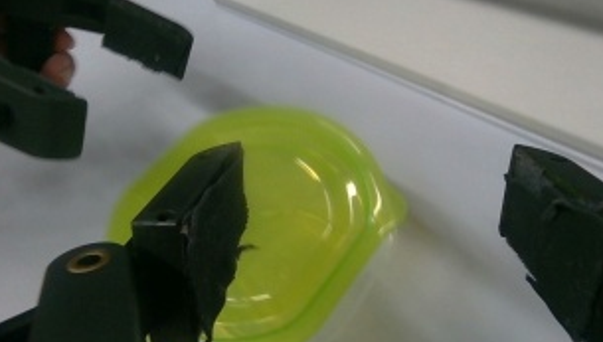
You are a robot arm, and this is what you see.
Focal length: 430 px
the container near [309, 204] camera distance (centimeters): 16.0
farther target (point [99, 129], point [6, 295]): point [99, 129]
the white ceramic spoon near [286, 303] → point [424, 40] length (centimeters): no white ceramic spoon in view
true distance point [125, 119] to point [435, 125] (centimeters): 21.1
